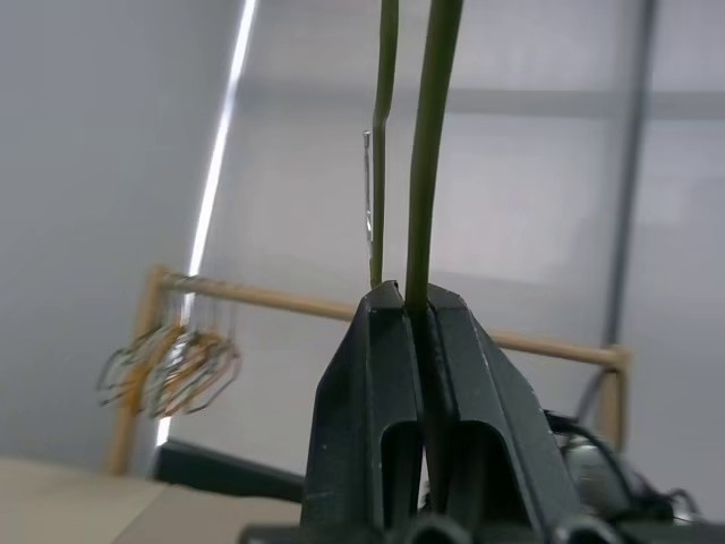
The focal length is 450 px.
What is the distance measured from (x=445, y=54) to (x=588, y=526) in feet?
0.207

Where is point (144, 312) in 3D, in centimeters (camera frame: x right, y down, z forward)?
(-37.4, 7.0, 76.7)

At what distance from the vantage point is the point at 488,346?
0.073 meters

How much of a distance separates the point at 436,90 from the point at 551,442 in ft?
0.172

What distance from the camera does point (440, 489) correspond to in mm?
66

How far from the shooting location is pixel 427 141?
0.228 ft

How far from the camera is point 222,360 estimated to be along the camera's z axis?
82.1cm

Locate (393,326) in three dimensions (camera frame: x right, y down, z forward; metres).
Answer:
(0.005, 0.009, 0.074)

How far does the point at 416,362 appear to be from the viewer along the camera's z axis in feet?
0.225

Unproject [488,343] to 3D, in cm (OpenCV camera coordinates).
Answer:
(2.1, 1.2, 7.4)

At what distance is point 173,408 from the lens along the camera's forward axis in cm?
68.6

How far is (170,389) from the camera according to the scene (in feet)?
2.229

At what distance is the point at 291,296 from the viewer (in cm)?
78.0

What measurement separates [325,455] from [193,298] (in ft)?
2.563

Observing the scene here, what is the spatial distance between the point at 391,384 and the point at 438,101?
0.041 meters

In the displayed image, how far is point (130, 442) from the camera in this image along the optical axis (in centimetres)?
74.5
